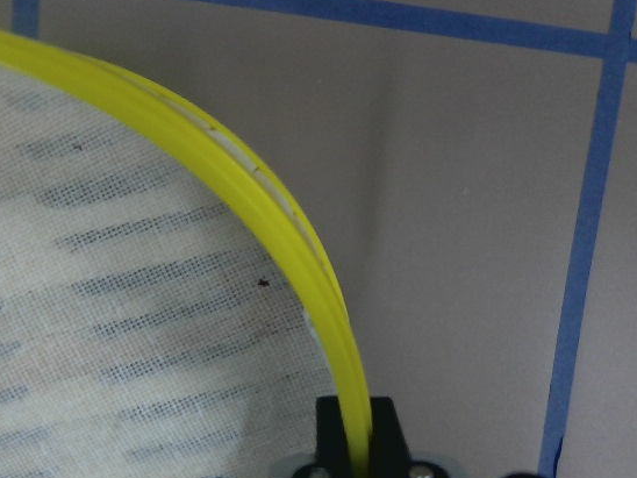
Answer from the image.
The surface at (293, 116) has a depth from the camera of 21.2 centimeters.
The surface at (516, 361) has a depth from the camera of 23.2 centimeters.
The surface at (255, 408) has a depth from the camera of 16.3 centimeters.
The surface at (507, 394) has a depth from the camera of 23.4 centimeters.
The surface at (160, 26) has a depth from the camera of 20.4 centimeters.
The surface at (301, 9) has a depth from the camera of 20.7 centimeters.
